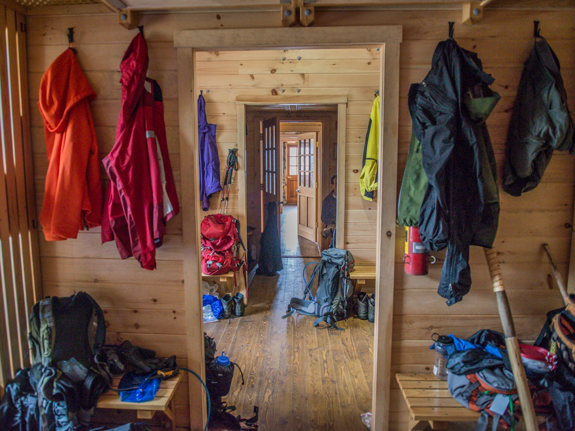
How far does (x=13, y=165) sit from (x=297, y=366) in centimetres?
219

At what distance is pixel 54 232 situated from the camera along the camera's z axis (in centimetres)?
162

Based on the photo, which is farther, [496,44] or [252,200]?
[252,200]

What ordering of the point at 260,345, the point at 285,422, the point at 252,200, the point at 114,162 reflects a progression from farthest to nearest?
the point at 252,200
the point at 260,345
the point at 285,422
the point at 114,162

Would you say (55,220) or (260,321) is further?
(260,321)

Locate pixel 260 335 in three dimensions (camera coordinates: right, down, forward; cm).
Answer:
(-24, 106, 320)

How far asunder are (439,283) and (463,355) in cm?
36

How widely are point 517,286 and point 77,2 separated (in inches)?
99.8

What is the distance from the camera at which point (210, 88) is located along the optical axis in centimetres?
355

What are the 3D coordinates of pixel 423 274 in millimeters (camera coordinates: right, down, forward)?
(642, 281, 1756)

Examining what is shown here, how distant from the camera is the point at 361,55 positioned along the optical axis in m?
3.46

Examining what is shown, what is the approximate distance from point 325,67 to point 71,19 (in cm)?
230

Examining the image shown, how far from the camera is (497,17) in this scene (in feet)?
5.58

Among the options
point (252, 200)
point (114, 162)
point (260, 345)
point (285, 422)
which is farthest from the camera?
point (252, 200)

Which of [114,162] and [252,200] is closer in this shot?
[114,162]

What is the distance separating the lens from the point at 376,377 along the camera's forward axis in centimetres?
186

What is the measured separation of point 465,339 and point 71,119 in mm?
2203

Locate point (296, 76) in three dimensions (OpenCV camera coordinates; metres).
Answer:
(0.08, -1.33, 3.50)

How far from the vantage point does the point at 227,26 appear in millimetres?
1701

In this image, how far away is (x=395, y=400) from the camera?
1912 millimetres

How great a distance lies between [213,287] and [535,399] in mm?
2745

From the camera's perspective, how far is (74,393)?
61.5 inches

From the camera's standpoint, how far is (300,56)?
11.4 feet
